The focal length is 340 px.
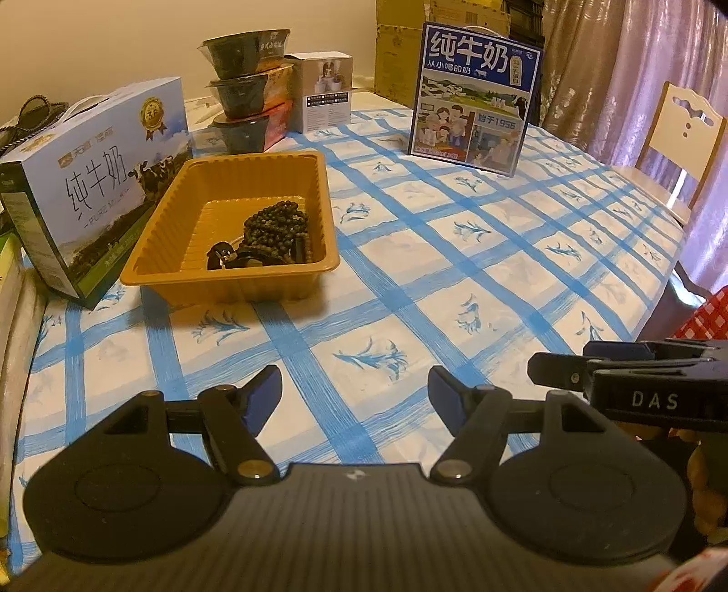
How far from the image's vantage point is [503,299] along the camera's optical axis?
1.180ft

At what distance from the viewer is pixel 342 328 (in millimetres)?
322

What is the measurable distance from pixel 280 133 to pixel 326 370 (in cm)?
59.4

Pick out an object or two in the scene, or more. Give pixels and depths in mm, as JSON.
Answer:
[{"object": "blue-and-white checked tablecloth", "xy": [410, 282], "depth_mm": 373}, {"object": "shallow mustard-yellow plastic tray", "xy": [150, 247], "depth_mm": 318}, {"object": "pale blue milk carton box", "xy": [91, 191], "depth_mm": 284}]

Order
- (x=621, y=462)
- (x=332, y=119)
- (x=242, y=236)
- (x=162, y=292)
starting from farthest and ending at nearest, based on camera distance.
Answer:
(x=332, y=119), (x=242, y=236), (x=162, y=292), (x=621, y=462)

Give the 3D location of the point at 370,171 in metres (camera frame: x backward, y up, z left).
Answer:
(-0.575, 0.207, -0.028)

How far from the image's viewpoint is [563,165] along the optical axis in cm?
72.9

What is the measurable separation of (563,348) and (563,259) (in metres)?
0.175

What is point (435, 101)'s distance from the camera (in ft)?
1.846

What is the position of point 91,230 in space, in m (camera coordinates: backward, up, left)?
(-0.298, 0.067, 0.300)

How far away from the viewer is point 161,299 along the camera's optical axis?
335mm

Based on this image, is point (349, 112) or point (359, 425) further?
point (349, 112)

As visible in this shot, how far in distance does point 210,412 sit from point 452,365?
0.252 meters

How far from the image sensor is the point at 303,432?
0.799ft

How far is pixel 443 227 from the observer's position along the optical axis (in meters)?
0.461

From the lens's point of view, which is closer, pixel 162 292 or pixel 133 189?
pixel 162 292

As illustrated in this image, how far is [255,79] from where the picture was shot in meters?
0.524

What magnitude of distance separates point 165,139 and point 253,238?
0.205m
